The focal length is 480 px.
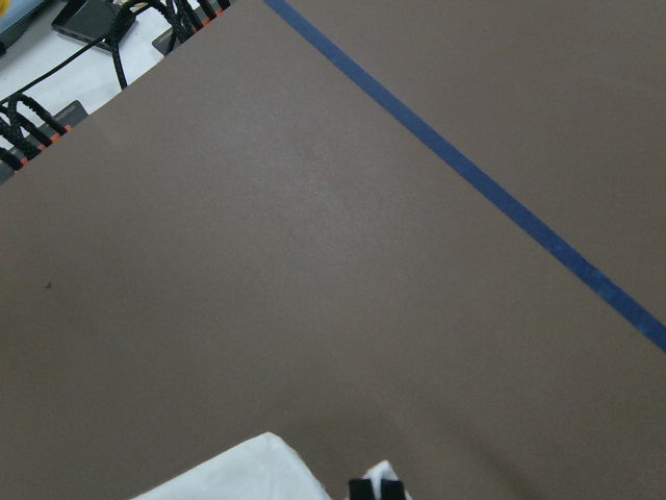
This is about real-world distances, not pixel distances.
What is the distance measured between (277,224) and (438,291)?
9.5 centimetres

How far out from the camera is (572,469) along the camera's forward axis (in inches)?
8.26

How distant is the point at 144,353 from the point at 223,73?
178 mm

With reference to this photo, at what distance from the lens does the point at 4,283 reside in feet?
0.903

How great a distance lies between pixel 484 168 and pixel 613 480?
160mm

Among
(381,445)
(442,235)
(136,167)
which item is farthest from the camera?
(136,167)

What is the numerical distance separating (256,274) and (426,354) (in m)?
0.098

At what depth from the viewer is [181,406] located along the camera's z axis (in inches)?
9.48

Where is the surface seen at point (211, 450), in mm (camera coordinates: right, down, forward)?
(-59, 98, 233)

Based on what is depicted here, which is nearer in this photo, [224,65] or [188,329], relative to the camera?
[188,329]

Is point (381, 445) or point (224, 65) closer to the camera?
point (381, 445)

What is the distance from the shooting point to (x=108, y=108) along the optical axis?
30.9cm

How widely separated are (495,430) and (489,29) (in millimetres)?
230

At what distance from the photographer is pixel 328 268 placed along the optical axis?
0.255m

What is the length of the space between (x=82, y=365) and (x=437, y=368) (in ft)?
0.604

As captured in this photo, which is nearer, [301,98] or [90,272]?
[90,272]

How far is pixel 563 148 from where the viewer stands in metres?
0.261

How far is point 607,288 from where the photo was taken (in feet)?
0.766

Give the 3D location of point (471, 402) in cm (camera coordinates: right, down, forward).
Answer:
(6.4, 7.2, 22.4)

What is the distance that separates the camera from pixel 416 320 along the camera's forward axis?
0.788ft

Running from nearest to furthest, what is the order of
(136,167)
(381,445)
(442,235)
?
(381,445)
(442,235)
(136,167)

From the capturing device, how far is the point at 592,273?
237 mm

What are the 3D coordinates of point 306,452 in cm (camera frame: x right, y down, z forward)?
(-1.3, 9.6, 22.7)
